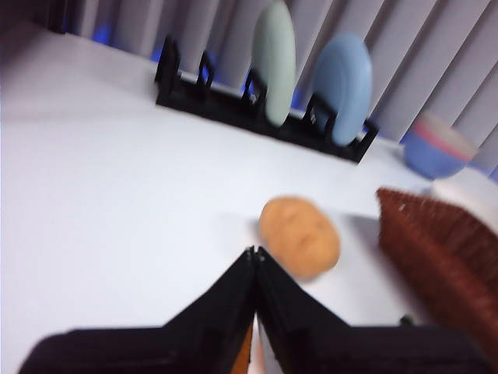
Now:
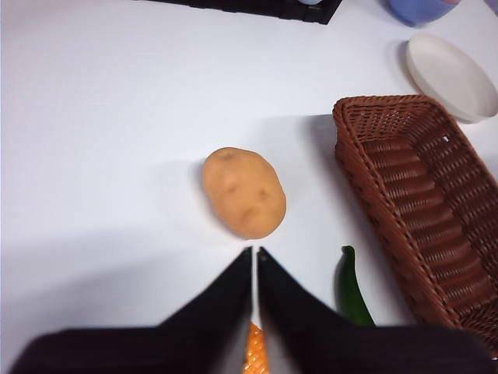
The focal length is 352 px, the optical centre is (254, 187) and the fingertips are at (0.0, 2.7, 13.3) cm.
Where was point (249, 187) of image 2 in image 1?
[307, 217]
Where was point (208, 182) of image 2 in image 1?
[267, 220]
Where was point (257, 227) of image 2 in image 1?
[314, 252]
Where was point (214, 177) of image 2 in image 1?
[273, 212]
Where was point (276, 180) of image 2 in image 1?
[330, 223]
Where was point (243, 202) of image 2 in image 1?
[301, 229]
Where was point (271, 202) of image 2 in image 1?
[328, 234]
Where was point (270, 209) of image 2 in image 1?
[327, 239]
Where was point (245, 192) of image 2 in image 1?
[303, 221]
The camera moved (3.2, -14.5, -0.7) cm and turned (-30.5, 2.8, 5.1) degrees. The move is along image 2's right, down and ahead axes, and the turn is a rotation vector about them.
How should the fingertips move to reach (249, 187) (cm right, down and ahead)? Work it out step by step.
Match in image 1: (307, 217)
Lens distortion: small
With the camera's turn undone = (307, 217) rotated by (30.5, -2.8, -5.1) degrees = (287, 14)
Disparity in y = 14 - 187 = -173 px
Pixels from centre = 14 - 187 = -173 px
Depth = (focal length · move down - pixels from centre · move ahead) / disparity = (352 · (-14.5) - (-173) · (-0.7)) / (-173) = (-5104 - 121.1) / (-173) = -5225.1 / (-173) = 30.2 cm
Right of the camera = (x - centre x) · depth / focal length = (249 - 254) · 30.2 / 352 = -0.4 cm
Down from the camera = (y - centre y) · depth / focal length = (187 - 187) · 30.2 / 352 = 0.0 cm
Offset = (right, down, depth) - fingertips = (-0.4, 0.0, 30.2) - (0.0, 2.7, 13.3) = (-0.4, -2.7, 16.9) cm
Between the fingers? no
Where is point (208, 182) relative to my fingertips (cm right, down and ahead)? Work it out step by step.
Match in image 1: (267, 220)
Lens distortion: small
With the camera's turn undone = (267, 220) rotated by (30.5, -2.8, -5.1) degrees = (244, 21)
Disparity in y = 21 - 182 = -161 px
Pixels from centre = 21 - 187 = -166 px
Depth = (focal length · move down - pixels from centre · move ahead) / disparity = (352 · (-14.5) - (-166) · (-0.7)) / (-161) = (-5104 - 116.2) / (-161) = -5220.2 / (-161) = 32.4 cm
Right of the camera = (x - centre x) · depth / focal length = (208 - 254) · 32.4 / 352 = -4.2 cm
Down from the camera = (y - centre y) · depth / focal length = (182 - 187) · 32.4 / 352 = -0.5 cm
Offset = (right, down, depth) - fingertips = (-4.2, -0.5, 32.4) - (0.0, 2.7, 13.3) = (-4.2, -3.2, 19.1) cm
Between the fingers? no
